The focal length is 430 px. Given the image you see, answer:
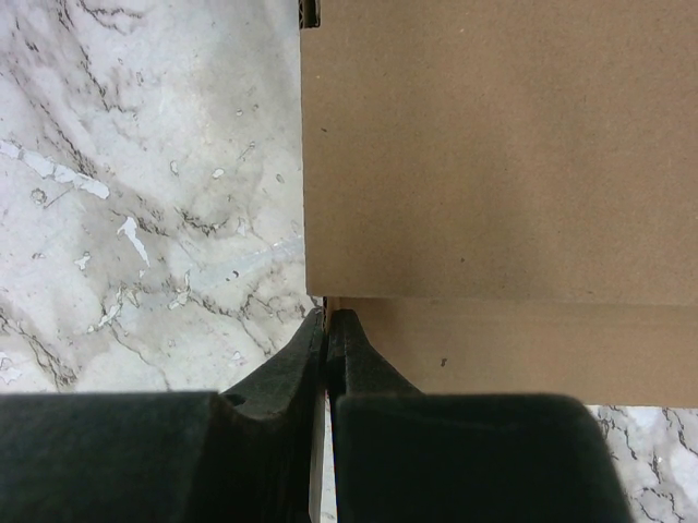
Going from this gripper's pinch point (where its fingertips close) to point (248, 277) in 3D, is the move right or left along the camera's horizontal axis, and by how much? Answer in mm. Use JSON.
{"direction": "left", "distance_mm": 34}

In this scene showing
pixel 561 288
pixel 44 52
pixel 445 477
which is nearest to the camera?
pixel 445 477

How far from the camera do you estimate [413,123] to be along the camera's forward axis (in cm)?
9.7

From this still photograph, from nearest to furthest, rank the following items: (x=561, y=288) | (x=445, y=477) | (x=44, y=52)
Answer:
(x=445, y=477) → (x=561, y=288) → (x=44, y=52)

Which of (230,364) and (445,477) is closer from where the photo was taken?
(445,477)

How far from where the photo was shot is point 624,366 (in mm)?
150

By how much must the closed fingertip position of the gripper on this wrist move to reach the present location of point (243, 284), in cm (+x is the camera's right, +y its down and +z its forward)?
(-3.6, -1.0, 2.4)

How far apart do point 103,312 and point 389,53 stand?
0.158 meters

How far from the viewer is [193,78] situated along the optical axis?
154 mm

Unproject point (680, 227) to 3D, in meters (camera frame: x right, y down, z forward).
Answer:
(0.074, -0.008, 0.096)

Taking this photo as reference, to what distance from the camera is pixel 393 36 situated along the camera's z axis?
95mm

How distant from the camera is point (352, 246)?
0.104m

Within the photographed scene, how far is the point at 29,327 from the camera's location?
0.609ft

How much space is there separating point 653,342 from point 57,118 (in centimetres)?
23.3

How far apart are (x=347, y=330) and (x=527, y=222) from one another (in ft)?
0.177

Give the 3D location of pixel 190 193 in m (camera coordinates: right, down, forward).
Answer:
(-0.062, -0.027, 0.165)

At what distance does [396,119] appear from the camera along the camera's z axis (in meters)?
0.098

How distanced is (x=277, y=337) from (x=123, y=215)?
7.8cm

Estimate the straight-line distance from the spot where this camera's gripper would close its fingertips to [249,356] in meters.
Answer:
0.053

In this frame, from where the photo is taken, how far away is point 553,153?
0.313 feet

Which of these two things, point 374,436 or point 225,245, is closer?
point 374,436

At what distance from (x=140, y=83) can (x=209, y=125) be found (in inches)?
1.16

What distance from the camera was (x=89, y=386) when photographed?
19.1 cm

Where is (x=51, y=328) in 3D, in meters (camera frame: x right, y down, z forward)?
(-0.130, 0.028, 0.185)

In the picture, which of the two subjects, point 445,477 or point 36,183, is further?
point 36,183

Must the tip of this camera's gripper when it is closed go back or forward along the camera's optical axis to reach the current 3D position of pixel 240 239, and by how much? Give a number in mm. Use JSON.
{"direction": "forward", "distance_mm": 19}

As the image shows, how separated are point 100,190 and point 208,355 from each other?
0.261 ft
